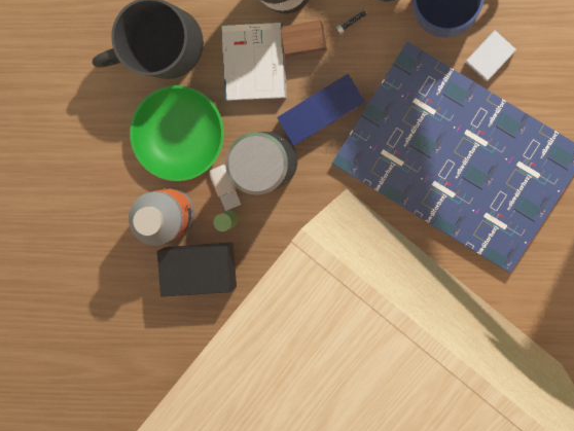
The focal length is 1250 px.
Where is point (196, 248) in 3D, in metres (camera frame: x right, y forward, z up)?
(-0.100, 1.393, -0.037)

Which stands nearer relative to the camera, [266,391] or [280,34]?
[266,391]

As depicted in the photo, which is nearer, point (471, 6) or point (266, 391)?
point (266, 391)

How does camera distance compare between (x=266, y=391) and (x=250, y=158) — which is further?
(x=250, y=158)

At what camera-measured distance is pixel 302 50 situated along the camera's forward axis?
1.370m

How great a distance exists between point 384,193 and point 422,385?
1.844 feet

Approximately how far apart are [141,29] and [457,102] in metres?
0.368

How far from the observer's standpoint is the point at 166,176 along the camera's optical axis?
141.7 centimetres

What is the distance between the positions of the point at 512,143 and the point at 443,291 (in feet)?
0.891

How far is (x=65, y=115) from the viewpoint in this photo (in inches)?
57.03

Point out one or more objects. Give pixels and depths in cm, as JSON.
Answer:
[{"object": "block", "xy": [321, 109], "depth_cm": 137.9}, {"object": "plug", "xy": [224, 187], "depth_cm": 142.2}, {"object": "bottle", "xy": [160, 216], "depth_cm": 132.2}, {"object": "book", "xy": [459, 156], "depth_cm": 138.9}]

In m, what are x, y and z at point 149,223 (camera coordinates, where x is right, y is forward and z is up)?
(-0.145, 1.319, -0.009)

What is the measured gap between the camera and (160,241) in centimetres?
135.2

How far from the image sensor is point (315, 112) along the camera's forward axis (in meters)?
1.380

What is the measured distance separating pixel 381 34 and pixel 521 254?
11.42 inches

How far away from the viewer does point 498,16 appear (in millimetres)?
1391

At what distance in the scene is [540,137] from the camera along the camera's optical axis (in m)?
1.378

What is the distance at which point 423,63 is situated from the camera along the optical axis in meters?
1.386
